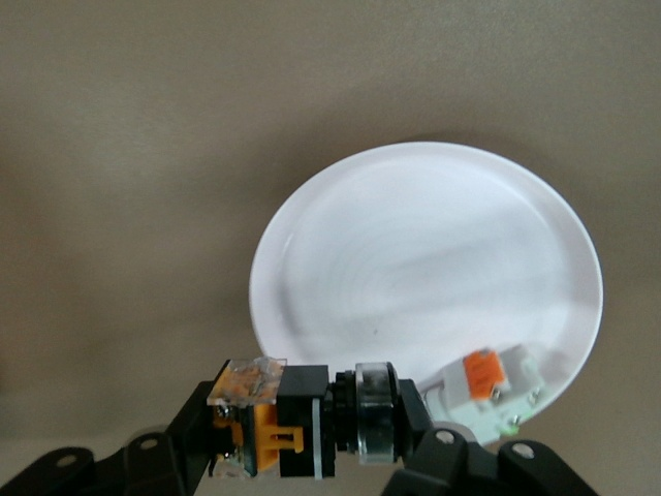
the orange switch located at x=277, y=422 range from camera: 12.7 cm
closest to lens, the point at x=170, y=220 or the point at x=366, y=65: the point at x=366, y=65
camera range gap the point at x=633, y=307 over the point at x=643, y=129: 3.2 cm
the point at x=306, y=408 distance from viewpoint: 12.7 cm
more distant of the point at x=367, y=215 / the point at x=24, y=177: the point at x=24, y=177
